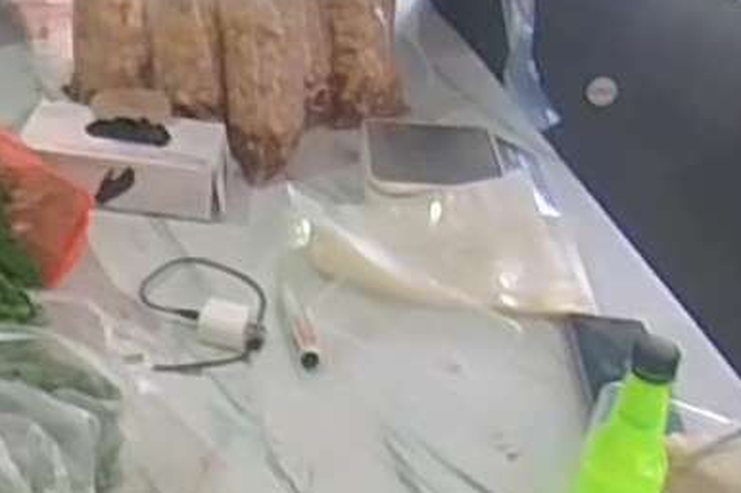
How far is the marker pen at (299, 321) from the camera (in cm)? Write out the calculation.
Edge pixels: (284, 282), (315, 370)
True size across the view ≈ 8.5 cm
Size in the image = √((315 - 284)² + (370 - 282)²) = 93 px
Focal length ≈ 1090 px
Depth = focal length × true size / size in the image = 1090 × 8.5 / 93 = 99.6 cm
